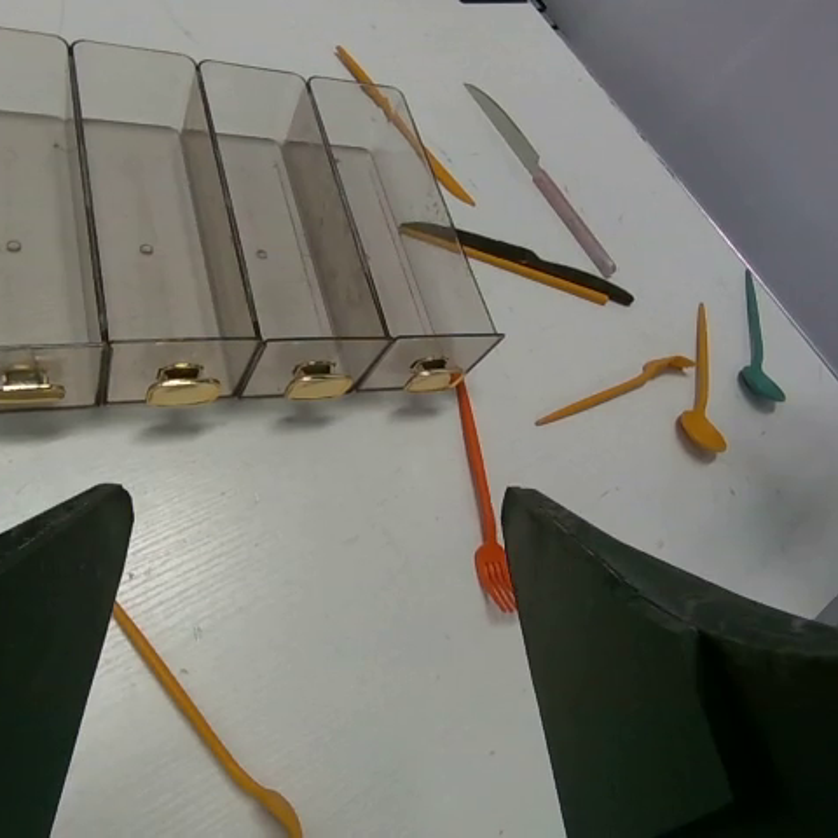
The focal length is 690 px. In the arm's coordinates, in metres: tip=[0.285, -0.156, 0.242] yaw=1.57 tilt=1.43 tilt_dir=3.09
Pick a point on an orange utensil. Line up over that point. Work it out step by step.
Orange utensil: at (493, 568)
Going straight down, the gripper lands at: (164, 682)
Error right in the picture ≈ 0.189 m
Error up in the picture ≈ 0.080 m
Picture right, in the arm's axes = (cos(yaw), sin(yaw)) = (cos(1.57), sin(1.57)) = (0.001, 1.000)
Picture up, in the arm's axes = (-sin(yaw), cos(yaw)) = (-1.000, 0.001)
Move = error right × picture right + error up × picture up = 0.189 × (0.001, 1.000) + 0.080 × (-1.000, 0.001) = (-0.080, 0.189) m
Target = tip + move = (0.285, -0.156) + (-0.080, 0.189) = (0.205, 0.033) m
Distance to move = √((-0.080)² + 0.189²) = 0.205 m
Lined up before moving (within 0.02 m)? 0.205 ≥ 0.02, so no
